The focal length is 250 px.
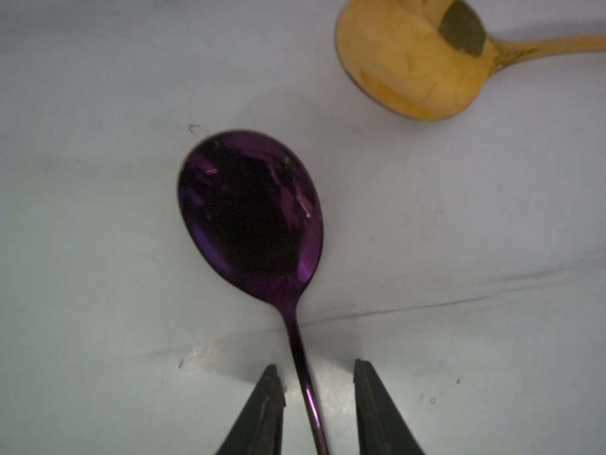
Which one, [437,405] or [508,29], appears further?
[437,405]

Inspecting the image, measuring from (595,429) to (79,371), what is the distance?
201 millimetres

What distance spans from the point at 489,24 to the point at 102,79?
0.381 feet

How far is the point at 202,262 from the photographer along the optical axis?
8.8 cm

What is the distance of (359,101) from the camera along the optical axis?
3.11 inches

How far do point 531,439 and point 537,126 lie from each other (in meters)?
0.114

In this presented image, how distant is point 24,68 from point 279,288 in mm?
96

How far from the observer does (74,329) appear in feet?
0.297

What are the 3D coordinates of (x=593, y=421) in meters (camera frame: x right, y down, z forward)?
(0.118, 0.074, 0.098)

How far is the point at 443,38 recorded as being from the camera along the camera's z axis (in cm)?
7.2

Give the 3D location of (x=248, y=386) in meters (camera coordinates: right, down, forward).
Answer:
(-0.020, 0.055, 0.096)

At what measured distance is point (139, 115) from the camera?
8.0 centimetres

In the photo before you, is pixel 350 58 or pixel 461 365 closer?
pixel 350 58

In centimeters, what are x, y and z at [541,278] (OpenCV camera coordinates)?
(8.5, 1.7, 8.8)

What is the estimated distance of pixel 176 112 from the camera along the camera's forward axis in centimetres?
8.0

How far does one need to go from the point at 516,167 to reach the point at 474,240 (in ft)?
0.085

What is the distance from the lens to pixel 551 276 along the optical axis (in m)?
0.088

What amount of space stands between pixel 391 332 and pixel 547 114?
0.278ft

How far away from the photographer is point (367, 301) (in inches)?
3.54

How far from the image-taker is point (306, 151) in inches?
3.22
